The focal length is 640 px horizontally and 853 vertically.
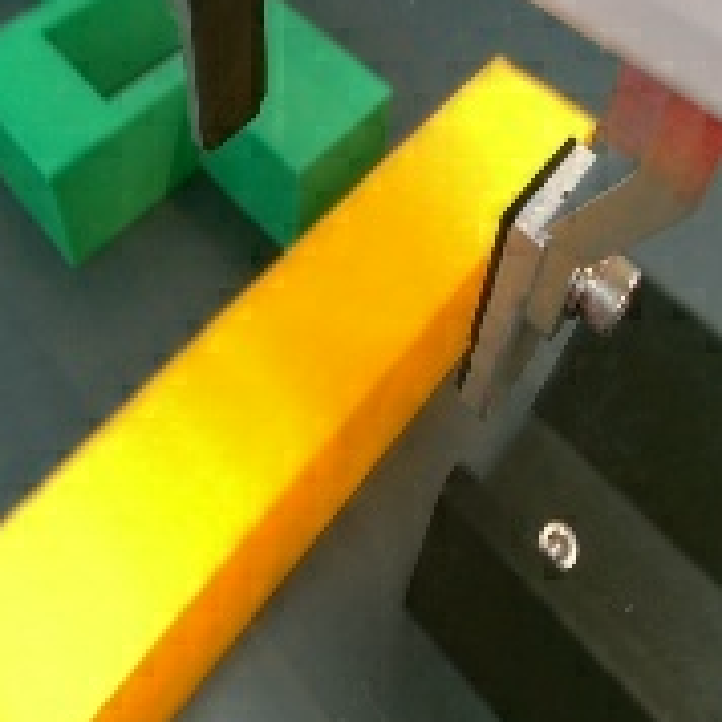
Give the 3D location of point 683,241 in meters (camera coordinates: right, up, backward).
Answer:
(0.115, 0.032, -0.237)

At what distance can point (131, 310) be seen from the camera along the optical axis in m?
0.198

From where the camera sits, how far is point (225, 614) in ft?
0.462

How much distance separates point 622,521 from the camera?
0.175 metres

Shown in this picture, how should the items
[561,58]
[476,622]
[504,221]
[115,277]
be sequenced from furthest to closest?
[561,58] → [115,277] → [476,622] → [504,221]

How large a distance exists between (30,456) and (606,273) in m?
0.151

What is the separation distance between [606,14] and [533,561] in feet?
0.258

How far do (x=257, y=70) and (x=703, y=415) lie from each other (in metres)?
0.135

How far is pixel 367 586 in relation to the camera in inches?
6.54

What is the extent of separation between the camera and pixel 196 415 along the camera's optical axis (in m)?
0.141

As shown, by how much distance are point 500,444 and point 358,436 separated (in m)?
0.053

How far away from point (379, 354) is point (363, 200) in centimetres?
4.0

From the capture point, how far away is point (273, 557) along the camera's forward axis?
0.490ft

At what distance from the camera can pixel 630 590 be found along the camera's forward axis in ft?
0.545

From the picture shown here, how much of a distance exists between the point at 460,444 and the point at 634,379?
48 mm

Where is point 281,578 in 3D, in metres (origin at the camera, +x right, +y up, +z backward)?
(-0.020, -0.042, -0.161)

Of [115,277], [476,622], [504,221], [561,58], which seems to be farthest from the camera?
[561,58]

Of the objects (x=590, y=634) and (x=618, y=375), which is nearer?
(x=590, y=634)

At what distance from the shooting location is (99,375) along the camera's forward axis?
0.186 meters

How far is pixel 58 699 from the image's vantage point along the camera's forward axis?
111 mm

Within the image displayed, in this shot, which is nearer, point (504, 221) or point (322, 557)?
point (504, 221)

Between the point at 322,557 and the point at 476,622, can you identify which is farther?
the point at 322,557

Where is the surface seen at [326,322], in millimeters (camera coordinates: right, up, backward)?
(-9, 7, -156)
